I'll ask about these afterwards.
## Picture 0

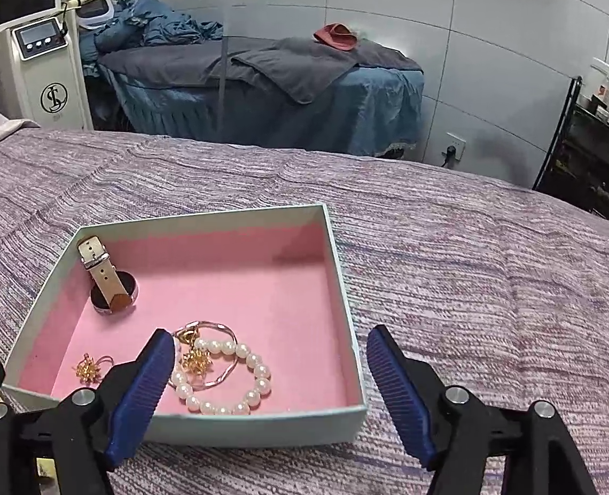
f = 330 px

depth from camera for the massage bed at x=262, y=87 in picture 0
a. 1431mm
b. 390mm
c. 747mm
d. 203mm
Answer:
c.
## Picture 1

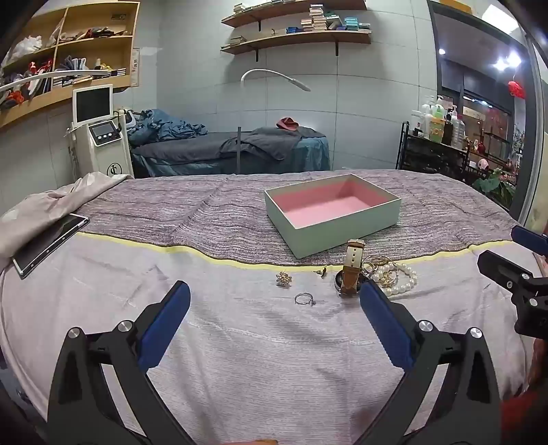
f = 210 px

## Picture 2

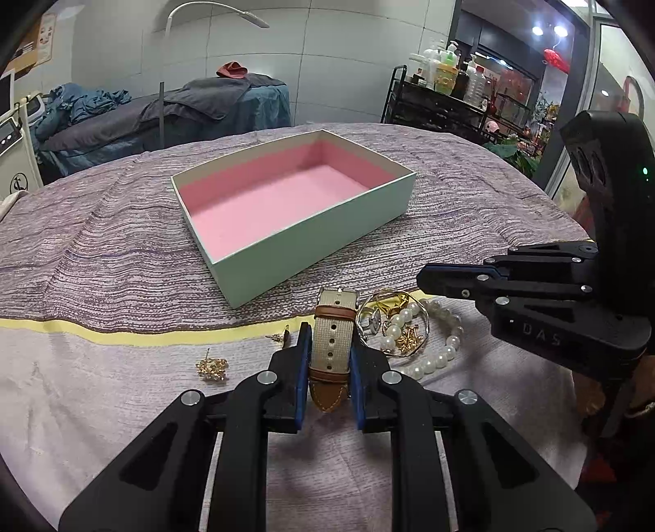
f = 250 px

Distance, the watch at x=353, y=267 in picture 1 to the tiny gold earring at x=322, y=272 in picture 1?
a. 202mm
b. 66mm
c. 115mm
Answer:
b.
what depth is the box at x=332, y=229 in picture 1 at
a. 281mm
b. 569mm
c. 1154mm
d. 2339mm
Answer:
a.
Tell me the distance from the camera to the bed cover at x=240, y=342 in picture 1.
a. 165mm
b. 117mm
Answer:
a.
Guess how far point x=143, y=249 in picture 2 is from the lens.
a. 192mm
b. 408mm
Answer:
a.
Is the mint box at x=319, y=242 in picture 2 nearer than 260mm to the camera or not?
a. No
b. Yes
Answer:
b.
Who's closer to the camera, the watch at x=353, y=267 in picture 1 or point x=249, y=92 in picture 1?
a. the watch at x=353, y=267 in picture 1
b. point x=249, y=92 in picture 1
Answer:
a.
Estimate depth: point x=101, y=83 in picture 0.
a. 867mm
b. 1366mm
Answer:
b.
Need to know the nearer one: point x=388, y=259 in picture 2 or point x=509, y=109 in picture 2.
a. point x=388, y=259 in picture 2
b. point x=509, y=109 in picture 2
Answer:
a.
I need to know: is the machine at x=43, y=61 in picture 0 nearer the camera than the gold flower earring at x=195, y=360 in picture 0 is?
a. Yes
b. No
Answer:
b.
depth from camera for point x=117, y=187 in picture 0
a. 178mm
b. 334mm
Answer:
b.
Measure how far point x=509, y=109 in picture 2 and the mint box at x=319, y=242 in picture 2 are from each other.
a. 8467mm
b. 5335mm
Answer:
b.
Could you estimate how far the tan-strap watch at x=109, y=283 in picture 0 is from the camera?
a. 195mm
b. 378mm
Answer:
a.
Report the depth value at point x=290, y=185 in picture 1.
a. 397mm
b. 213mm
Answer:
a.
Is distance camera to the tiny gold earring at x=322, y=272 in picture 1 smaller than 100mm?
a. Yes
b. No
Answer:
b.
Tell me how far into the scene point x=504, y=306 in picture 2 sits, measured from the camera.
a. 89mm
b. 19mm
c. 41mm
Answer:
a.
